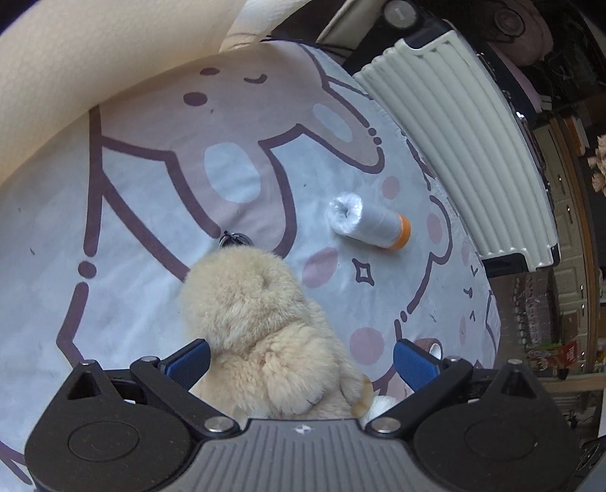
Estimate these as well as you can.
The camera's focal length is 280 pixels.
In this image, the depth of the spot at pixel (540, 315) is roughly one hundred six centimetres.
In this image, the depth of the spot at pixel (494, 388) is roughly seven centimetres.
In this image, the depth of the spot at pixel (115, 263) is roughly seventeen centimetres.
In this image, the depth of the cartoon-print cloth seen at (159, 288) is roughly eighteen centimetres.
In this image, the depth of the spot at pixel (186, 267) is roughly twenty centimetres.
In this image, the depth of the spot at pixel (315, 385) is roughly fifteen centimetres.
